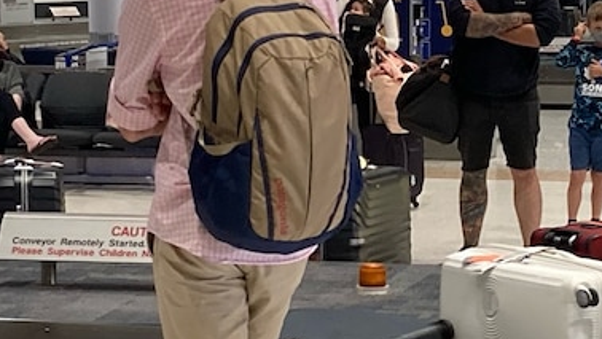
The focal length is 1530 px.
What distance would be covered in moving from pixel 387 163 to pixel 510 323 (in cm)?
478

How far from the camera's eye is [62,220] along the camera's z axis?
5161 millimetres

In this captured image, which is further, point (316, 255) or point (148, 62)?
point (316, 255)

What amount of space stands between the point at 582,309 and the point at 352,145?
115 cm

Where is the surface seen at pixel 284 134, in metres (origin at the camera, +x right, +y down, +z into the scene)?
(-0.03, -0.06, 2.71)

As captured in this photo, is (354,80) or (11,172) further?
(354,80)

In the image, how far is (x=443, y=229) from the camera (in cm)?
835

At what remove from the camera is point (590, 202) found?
887cm

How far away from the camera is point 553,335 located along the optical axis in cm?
383

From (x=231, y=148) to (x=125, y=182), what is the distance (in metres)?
7.87

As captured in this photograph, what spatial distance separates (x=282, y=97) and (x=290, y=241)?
0.88 feet

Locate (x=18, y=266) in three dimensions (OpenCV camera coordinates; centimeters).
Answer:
(-109, 37, 596)

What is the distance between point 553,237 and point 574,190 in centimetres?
259

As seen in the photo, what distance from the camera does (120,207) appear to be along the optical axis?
947 cm

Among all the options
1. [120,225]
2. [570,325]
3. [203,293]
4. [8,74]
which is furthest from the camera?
[8,74]

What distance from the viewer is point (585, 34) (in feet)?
26.7

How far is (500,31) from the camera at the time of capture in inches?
245

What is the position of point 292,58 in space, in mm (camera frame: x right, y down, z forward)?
(-15, -198, 2705)

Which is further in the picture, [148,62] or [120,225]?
[120,225]

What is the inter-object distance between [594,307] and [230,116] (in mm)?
1468

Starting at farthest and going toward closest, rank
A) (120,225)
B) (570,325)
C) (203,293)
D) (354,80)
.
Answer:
(354,80) > (120,225) > (570,325) > (203,293)

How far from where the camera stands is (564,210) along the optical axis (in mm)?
8874

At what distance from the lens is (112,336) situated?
15.4ft
